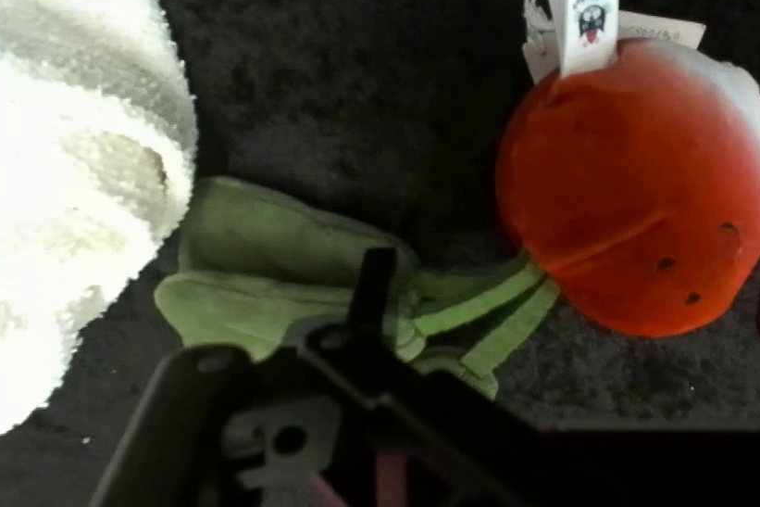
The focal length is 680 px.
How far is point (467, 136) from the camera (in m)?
0.228
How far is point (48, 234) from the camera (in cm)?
17.8
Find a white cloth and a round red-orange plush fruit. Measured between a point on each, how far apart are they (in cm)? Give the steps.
White cloth: pixel (29, 119), depth ≈ 16.9 cm
Round red-orange plush fruit: pixel (633, 174), depth ≈ 16.5 cm
Gap across the image ≈ 15.0 cm
Depth gap = 16.9 - 16.5 = 0.4 cm
Distance = sqrt(gap across the image^2 + depth gap^2) = sqrt(15.0^2 + 0.4^2) = 15.0 cm
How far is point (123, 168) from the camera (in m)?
0.183
